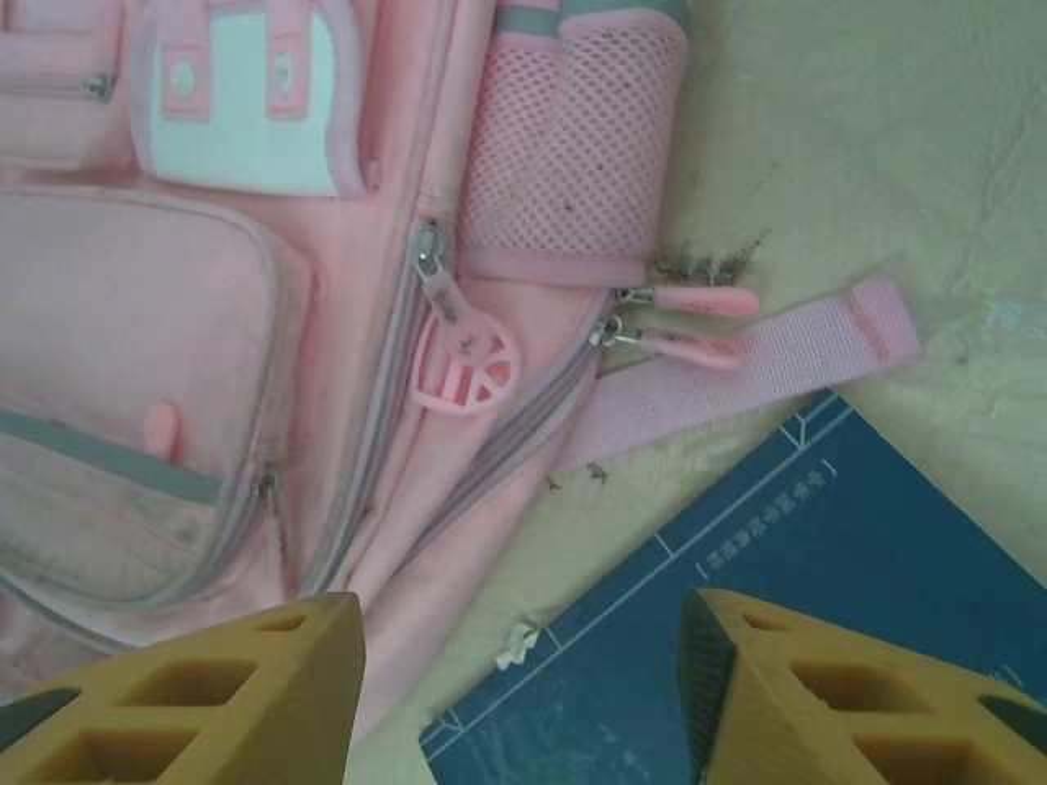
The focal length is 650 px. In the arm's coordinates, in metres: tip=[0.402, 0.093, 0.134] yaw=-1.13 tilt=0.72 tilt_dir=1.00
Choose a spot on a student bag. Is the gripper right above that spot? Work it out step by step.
Student bag: pixel (164, 376)
Going straight down, the gripper lands at: (683, 543)
Error right in the picture ~ -0.159 m
Error up in the picture ~ 0.052 m
Picture right, in the arm's axes = (cos(yaw), sin(yaw)) = (cos(-1.13), sin(-1.13)) = (0.427, -0.904)
Picture up, in the arm's axes = (-sin(yaw), cos(yaw)) = (0.904, 0.427)
Move = error right * picture right + error up * picture up = -0.159 * (0.427, -0.904) + 0.052 * (0.904, 0.427) = (-0.021, 0.166) m
Goal = tip + move = (0.402, 0.093) + (-0.021, 0.166) = (0.381, 0.259) m
Distance to move = sqrt((-0.021)**2 + 0.166**2) = 0.167 m
Lined up (within 0.02 m)? 0.167 >= 0.02, so no
